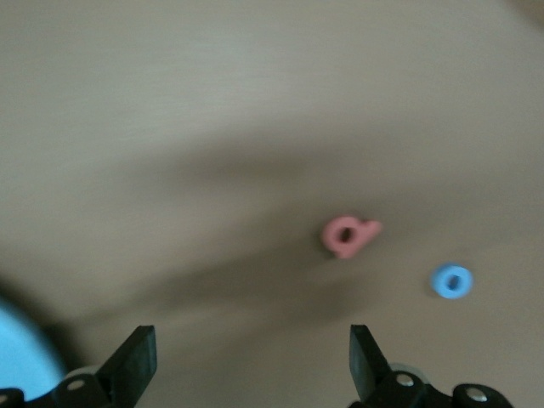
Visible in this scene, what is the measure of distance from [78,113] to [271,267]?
0.146 metres

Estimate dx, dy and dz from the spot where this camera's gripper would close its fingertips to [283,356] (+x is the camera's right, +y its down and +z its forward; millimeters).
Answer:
(17, 43, 69)

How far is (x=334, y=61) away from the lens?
0.193 meters

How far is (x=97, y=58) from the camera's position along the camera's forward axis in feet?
0.585

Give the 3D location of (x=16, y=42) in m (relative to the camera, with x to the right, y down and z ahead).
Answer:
(-0.136, -0.087, 0.173)

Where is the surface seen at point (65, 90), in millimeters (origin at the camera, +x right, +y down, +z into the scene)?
(-115, -65, 180)

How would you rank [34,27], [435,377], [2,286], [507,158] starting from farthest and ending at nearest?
1. [435,377]
2. [507,158]
3. [2,286]
4. [34,27]

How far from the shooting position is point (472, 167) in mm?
218

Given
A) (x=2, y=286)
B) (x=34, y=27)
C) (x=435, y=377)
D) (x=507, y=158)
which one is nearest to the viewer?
(x=34, y=27)

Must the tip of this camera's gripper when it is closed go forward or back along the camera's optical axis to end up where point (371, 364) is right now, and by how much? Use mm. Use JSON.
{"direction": "back", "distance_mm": 48}

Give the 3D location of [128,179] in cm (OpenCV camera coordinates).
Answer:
(-8.6, -1.7, 19.4)

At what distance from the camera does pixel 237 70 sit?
18.8cm

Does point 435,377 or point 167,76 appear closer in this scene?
point 167,76

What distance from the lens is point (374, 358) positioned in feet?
0.391

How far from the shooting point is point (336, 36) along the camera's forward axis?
0.190 meters

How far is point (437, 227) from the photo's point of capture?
0.737 ft

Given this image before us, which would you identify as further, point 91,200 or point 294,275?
point 294,275

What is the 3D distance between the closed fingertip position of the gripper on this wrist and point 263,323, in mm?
63

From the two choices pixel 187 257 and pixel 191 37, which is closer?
pixel 191 37

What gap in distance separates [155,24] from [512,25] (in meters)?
0.212

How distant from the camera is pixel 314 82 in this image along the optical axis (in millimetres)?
194

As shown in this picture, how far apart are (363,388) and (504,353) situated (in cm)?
20.0

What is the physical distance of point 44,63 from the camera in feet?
0.578

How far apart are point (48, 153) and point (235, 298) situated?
0.463ft

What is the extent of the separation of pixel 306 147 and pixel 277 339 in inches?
5.23

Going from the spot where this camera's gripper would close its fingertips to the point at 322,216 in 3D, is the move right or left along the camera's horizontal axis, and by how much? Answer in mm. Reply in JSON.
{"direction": "right", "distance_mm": 41}

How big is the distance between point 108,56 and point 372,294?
22.1cm
